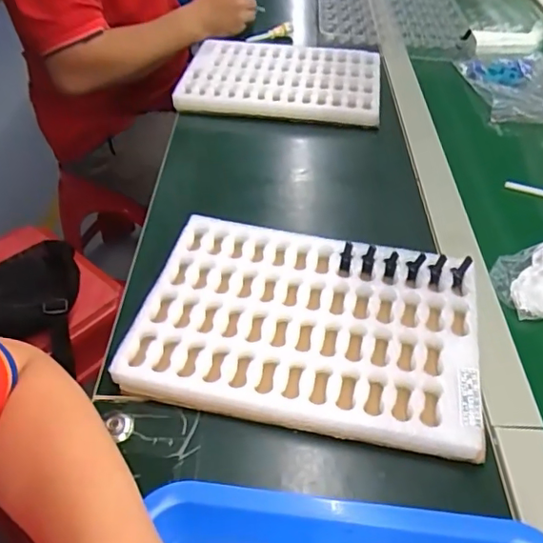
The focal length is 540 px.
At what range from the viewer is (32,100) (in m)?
1.05

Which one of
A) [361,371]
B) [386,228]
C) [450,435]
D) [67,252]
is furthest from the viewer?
[67,252]

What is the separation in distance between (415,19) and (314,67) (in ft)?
0.80

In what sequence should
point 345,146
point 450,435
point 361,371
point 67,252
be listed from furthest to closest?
point 67,252
point 345,146
point 361,371
point 450,435

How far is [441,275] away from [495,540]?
0.736ft

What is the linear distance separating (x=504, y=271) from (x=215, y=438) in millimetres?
310

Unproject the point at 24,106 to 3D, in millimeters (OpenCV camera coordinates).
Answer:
(-495, -331, 1075)

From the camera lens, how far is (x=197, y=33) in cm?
84.5

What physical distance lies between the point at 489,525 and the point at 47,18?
820 millimetres

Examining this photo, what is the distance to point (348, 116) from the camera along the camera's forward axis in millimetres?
690

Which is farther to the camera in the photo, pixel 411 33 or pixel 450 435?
pixel 411 33

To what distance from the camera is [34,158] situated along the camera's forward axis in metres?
1.15

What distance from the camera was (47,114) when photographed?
1052 millimetres

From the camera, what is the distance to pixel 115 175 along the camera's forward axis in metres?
1.07

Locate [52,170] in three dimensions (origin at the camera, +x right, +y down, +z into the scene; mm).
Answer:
(-467, -214, 1145)

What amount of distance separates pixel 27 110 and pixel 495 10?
0.95 m

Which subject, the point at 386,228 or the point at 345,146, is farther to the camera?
the point at 345,146

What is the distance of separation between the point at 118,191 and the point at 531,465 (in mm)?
921

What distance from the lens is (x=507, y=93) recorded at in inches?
29.86

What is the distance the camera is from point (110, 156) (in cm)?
103.2

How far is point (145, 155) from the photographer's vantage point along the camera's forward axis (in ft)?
3.24

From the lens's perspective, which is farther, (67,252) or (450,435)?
(67,252)

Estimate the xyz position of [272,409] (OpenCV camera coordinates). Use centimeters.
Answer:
(0.1, 10.0, 39.1)
